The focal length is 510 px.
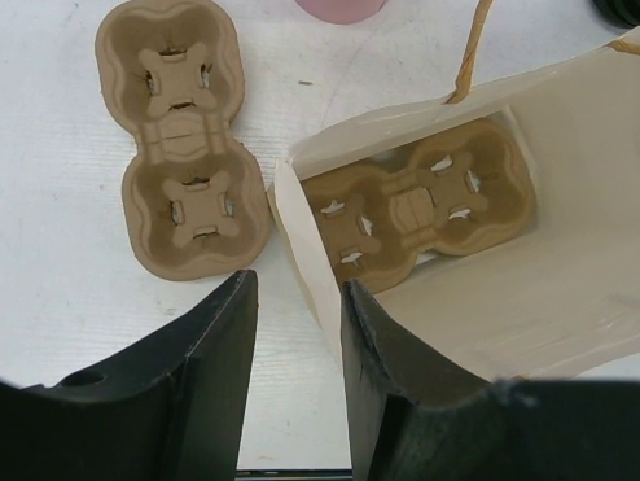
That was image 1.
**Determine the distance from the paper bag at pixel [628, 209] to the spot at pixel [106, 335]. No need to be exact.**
Approx. 0.41 m.

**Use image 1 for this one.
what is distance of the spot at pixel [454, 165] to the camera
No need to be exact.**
Approx. 0.44 m.

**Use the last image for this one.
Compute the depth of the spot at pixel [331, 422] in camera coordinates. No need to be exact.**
Approx. 0.46 m.

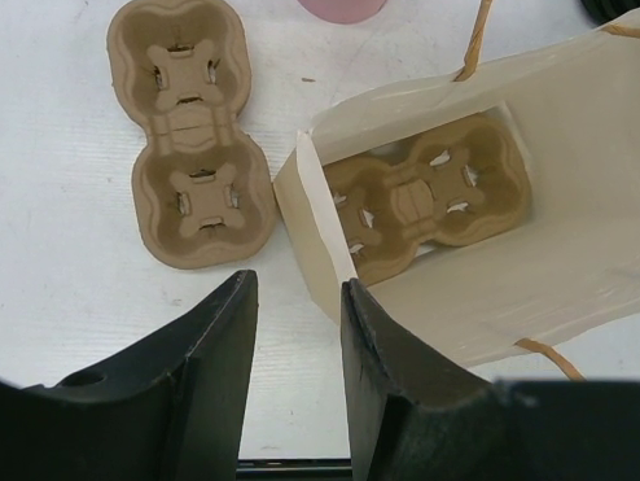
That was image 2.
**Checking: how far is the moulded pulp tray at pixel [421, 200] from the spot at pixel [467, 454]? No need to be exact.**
Approx. 0.42 m.

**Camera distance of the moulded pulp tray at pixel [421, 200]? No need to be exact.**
Approx. 0.44 m.

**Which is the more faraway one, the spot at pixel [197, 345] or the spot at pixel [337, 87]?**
The spot at pixel [337, 87].

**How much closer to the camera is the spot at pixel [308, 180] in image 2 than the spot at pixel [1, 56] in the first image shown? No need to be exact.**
0.21 m.

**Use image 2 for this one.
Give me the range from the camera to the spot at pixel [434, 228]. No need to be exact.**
Approx. 0.45 m.

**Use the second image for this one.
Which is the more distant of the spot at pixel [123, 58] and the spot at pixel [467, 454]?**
The spot at pixel [123, 58].

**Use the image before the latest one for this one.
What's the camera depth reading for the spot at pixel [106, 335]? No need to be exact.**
Approx. 0.43 m.

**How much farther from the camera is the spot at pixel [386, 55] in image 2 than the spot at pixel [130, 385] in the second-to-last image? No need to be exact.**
0.41 m.

